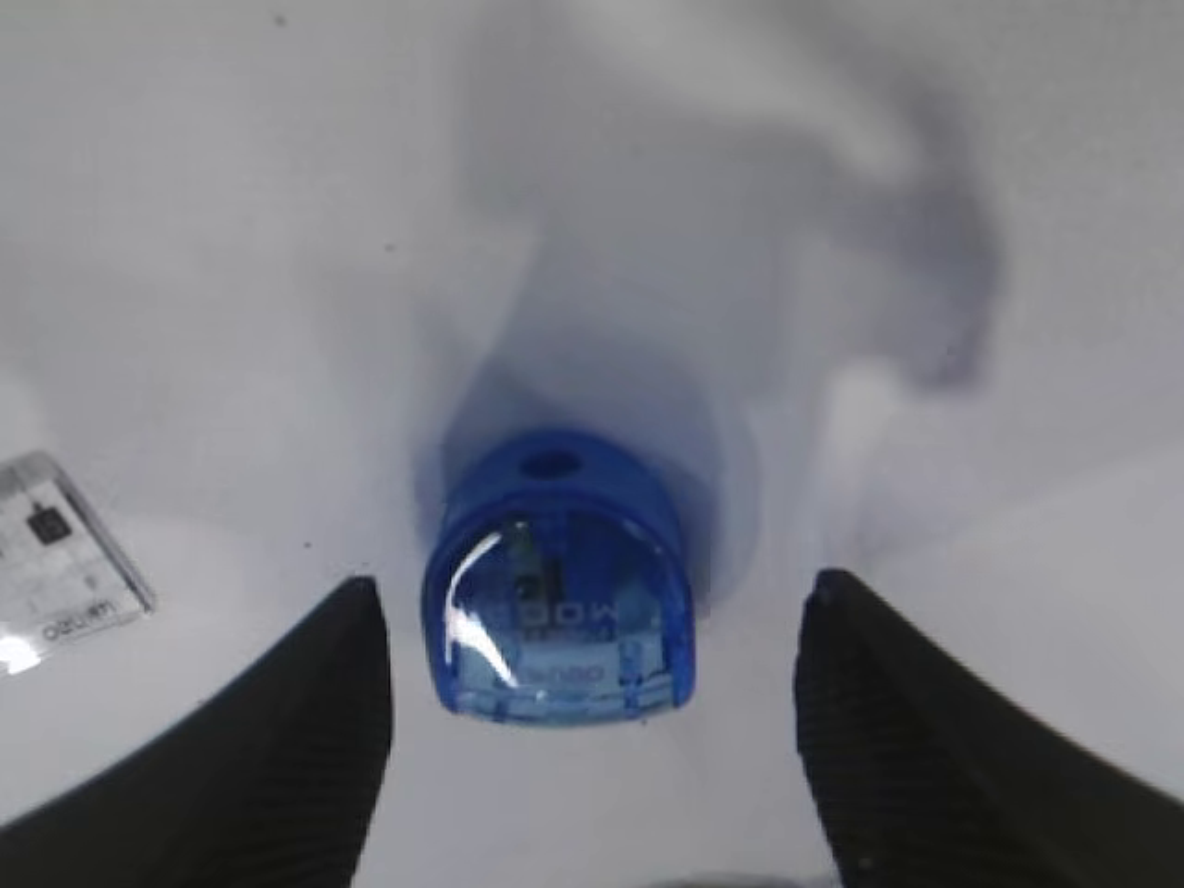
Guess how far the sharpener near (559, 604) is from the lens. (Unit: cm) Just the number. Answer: 11.7
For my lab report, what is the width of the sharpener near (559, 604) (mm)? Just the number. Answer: 35
